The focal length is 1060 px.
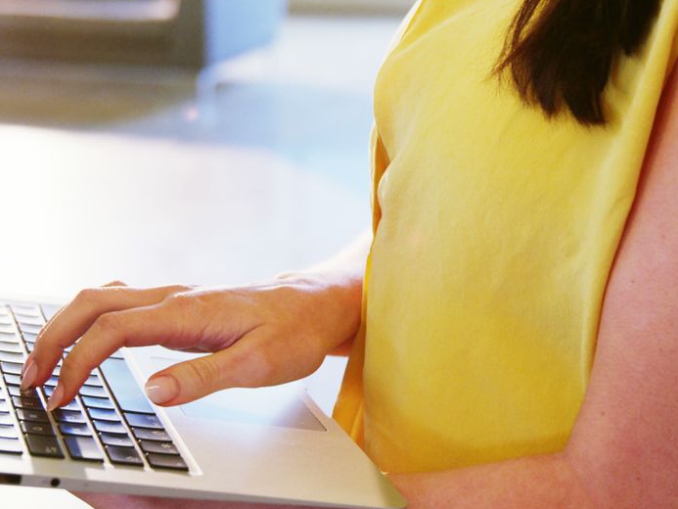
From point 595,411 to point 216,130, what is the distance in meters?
4.28

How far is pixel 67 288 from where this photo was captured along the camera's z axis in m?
2.94

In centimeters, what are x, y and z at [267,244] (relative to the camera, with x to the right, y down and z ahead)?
(-23, -3, 336)

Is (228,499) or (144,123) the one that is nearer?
(228,499)

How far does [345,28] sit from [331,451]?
7.28 metres

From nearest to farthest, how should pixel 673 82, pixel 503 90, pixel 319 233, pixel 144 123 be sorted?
pixel 673 82
pixel 503 90
pixel 319 233
pixel 144 123

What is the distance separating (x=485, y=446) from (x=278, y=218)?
2.95m

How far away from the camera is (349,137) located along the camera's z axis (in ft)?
15.4

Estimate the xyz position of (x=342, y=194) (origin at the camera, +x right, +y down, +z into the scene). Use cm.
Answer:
(1, -22, 391)

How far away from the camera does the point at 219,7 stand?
524 cm

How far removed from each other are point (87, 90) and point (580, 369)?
5232mm

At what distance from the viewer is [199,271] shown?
3100mm

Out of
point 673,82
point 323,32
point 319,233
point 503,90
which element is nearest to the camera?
point 673,82

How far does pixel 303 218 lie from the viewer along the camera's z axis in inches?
142

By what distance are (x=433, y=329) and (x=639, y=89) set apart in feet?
0.69

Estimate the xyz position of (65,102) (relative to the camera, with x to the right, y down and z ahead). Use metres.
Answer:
(-1.38, -0.76, 5.23)

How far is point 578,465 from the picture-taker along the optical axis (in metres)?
0.55

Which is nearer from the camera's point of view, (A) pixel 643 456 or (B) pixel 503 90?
(A) pixel 643 456

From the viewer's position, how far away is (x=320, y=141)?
460cm

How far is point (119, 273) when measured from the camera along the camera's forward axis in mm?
3042

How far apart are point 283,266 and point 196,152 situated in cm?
135

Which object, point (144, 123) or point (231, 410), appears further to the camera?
point (144, 123)

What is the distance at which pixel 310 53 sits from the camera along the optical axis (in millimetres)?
6714
